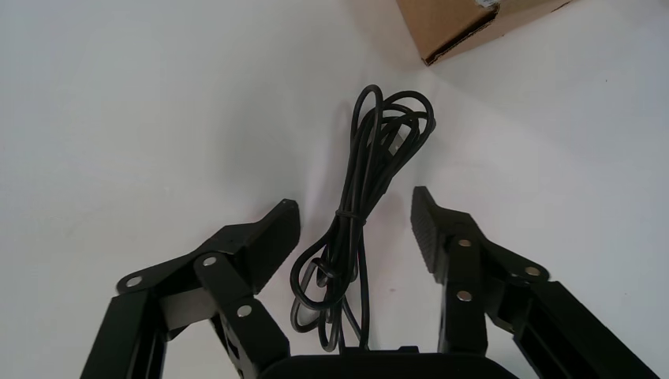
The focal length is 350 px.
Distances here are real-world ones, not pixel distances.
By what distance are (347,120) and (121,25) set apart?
4.13 inches

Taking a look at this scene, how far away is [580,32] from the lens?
226 millimetres

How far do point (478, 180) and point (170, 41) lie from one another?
0.169 meters

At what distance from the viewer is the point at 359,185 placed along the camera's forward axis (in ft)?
0.493

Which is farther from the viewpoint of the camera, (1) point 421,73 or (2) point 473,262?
(1) point 421,73

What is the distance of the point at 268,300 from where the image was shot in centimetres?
15.5

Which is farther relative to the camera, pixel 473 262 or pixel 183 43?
pixel 183 43

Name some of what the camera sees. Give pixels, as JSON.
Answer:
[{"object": "thin coiled cable", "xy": [371, 151]}]

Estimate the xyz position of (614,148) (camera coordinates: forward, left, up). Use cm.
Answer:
(23.0, -18.8, 3.1)

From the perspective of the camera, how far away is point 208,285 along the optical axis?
95 mm

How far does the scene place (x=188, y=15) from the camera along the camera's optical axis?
0.151 m

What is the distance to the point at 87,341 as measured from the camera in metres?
0.132

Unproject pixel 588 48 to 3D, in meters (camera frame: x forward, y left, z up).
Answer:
(0.228, -0.169, 0.097)

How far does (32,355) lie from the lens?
0.127 meters

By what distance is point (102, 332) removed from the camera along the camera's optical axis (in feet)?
0.265

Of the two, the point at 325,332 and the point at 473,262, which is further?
the point at 325,332

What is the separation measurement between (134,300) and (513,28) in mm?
226

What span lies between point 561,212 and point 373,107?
0.143 metres
